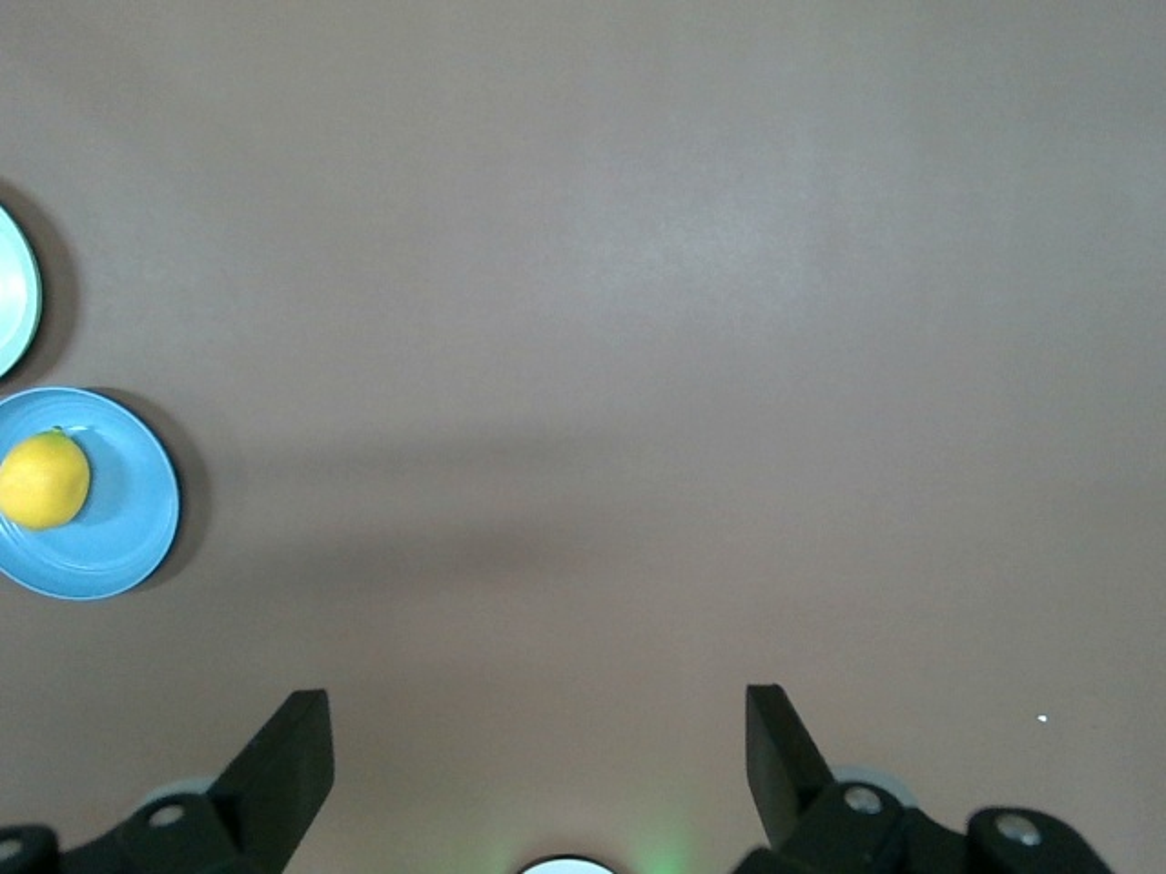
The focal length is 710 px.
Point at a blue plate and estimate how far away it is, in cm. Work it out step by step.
Pixel: (128, 528)
Edge pixels: (90, 392), (90, 596)
Size in the image = 596 - 392 = 204 px
Physical size ~ 19.4 cm
Distance = focal length * physical size / size in the image = 710 * 19.4 / 204 = 67.5 cm
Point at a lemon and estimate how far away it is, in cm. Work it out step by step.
Pixel: (40, 481)
Edge pixels: (45, 432), (45, 528)
Size in the image = 528 - 432 = 96 px
Physical size ~ 8.5 cm
Distance = focal length * physical size / size in the image = 710 * 8.5 / 96 = 62.9 cm
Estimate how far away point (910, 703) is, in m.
0.685
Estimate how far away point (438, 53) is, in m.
0.588
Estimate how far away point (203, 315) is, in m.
0.630
